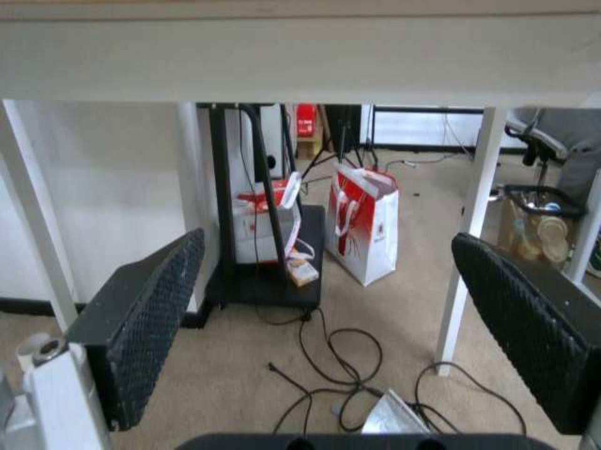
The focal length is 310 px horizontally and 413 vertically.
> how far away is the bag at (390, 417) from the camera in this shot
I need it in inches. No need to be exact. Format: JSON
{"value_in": 19}
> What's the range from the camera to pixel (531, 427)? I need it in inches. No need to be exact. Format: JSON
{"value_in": 30}
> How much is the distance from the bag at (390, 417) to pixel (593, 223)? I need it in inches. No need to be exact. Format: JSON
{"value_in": 45}
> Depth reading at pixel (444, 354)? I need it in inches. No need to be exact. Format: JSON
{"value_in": 34}
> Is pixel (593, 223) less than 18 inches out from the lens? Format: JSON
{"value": false}
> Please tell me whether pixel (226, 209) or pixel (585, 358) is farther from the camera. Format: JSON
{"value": "pixel (226, 209)"}
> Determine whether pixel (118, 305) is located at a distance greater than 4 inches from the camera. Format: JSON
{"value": false}
